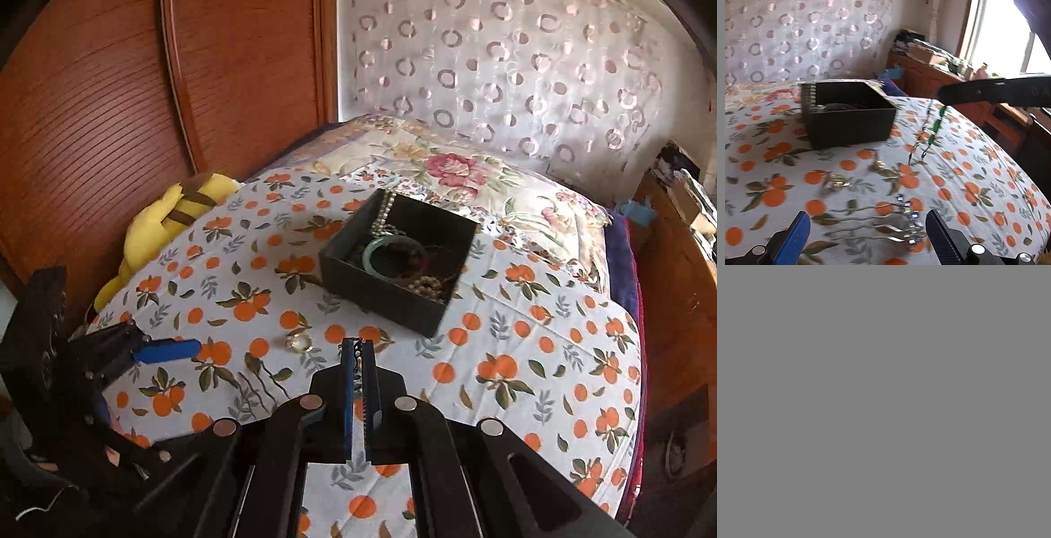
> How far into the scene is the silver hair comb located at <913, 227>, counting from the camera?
approx. 17.0 centimeters
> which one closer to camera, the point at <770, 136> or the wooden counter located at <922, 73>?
the point at <770, 136>
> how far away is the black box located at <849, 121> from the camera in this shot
approx. 24.0 centimeters
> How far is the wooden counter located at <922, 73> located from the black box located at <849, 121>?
approx. 176.0 centimeters
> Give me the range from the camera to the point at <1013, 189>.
approx. 27.5 centimeters
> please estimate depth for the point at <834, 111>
approx. 22.0 centimeters
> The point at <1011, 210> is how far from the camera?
approx. 22.3 centimeters
